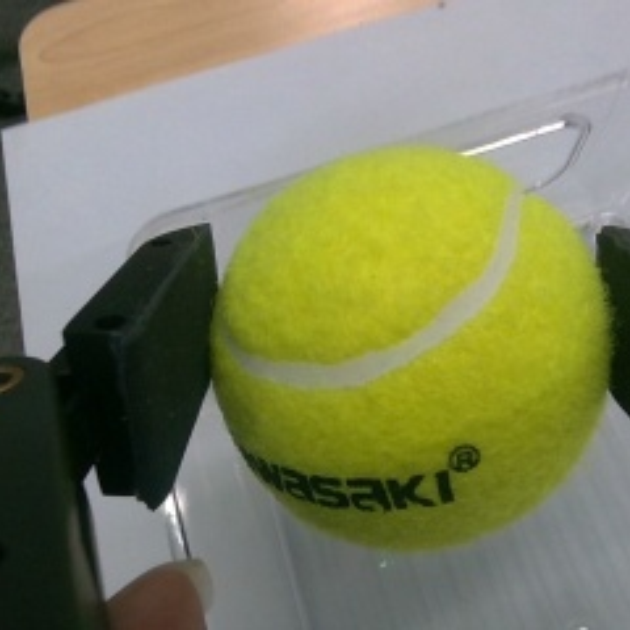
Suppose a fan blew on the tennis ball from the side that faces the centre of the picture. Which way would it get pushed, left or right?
right
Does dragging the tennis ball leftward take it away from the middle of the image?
no
